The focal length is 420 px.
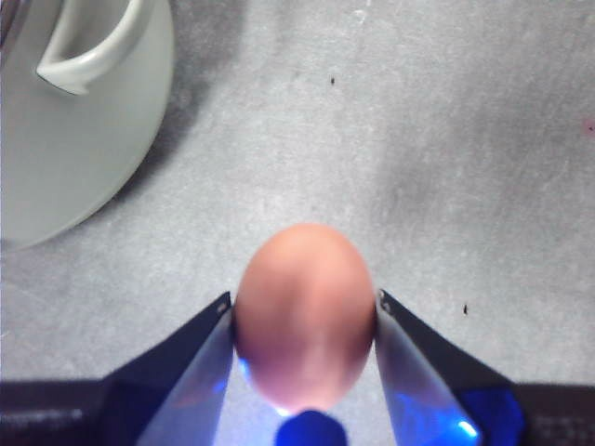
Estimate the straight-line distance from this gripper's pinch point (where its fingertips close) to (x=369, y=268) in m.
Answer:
0.138

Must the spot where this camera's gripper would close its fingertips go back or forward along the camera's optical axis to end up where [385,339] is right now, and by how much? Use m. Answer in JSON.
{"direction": "back", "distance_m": 0.021}

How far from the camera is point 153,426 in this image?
7.3 centimetres

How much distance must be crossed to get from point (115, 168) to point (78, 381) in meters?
0.210

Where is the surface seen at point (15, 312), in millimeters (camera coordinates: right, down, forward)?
(-200, 63, 290)

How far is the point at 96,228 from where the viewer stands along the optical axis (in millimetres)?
288

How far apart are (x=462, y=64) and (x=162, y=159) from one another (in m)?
0.208

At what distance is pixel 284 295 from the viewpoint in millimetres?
109

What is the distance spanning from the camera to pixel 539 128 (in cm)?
26.2

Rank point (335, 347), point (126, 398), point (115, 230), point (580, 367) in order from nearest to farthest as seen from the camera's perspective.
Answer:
point (126, 398) → point (335, 347) → point (580, 367) → point (115, 230)

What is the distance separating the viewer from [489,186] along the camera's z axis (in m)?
0.262

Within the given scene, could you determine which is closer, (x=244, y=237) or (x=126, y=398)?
(x=126, y=398)

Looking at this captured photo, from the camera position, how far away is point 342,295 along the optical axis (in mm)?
110

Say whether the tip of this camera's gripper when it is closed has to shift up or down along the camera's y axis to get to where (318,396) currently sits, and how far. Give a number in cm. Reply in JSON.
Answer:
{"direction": "down", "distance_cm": 1.9}

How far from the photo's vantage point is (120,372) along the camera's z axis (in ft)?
0.273

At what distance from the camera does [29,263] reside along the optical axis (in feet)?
0.956

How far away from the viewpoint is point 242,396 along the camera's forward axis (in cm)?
26.6

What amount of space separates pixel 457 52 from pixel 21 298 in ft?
1.102

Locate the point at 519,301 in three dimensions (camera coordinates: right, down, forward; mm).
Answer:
(129, 48, 254)

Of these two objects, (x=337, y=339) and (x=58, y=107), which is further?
(x=58, y=107)

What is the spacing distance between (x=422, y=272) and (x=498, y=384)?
0.185 metres

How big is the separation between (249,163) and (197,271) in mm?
80

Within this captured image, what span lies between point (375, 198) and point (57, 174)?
179 millimetres

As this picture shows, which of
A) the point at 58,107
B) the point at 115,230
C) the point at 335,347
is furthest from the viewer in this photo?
the point at 115,230

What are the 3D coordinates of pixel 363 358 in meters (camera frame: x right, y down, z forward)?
(0.016, 0.038, 0.116)

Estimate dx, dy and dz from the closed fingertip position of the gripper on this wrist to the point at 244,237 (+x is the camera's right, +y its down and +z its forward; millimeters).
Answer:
(-40, -16, 143)

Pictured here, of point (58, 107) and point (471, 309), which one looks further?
point (471, 309)
